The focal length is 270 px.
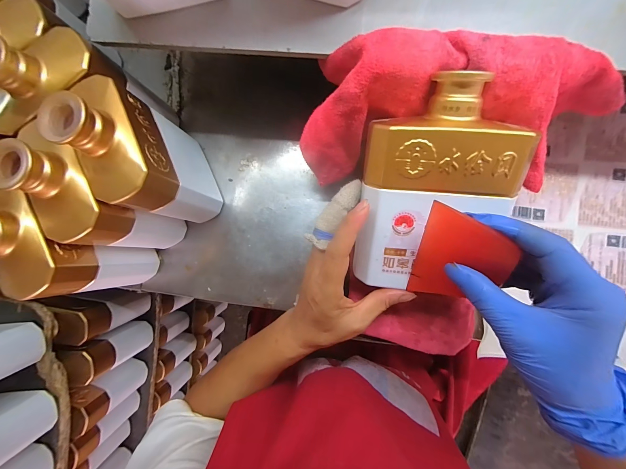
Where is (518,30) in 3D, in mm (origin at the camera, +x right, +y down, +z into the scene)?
(157, -156, 207)

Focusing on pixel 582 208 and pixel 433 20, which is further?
pixel 582 208

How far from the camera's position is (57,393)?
0.347m

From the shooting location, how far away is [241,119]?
352mm

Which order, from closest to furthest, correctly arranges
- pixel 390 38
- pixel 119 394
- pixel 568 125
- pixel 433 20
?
1. pixel 390 38
2. pixel 433 20
3. pixel 568 125
4. pixel 119 394

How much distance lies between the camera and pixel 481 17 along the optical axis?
211 mm

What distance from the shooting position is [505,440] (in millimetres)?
787

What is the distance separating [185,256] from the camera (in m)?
0.351

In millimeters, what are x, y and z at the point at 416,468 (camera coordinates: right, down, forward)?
(78, 175, 203)

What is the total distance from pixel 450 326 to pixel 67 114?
371 mm

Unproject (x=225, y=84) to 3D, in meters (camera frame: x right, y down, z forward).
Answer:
(-0.114, -0.196, 0.353)

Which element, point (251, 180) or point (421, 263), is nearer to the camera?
point (421, 263)

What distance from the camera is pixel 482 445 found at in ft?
2.616

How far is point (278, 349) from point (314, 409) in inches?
2.42

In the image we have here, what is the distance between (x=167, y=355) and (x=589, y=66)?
76.5 centimetres

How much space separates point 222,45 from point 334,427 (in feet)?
1.091

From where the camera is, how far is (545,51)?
17.6cm

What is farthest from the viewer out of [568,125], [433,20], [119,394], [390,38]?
[119,394]

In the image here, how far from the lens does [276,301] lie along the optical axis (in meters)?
0.337

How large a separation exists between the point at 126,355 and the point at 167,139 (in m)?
0.399

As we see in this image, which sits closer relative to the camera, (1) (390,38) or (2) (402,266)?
(1) (390,38)

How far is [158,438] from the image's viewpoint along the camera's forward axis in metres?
0.271

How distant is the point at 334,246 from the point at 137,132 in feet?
0.620
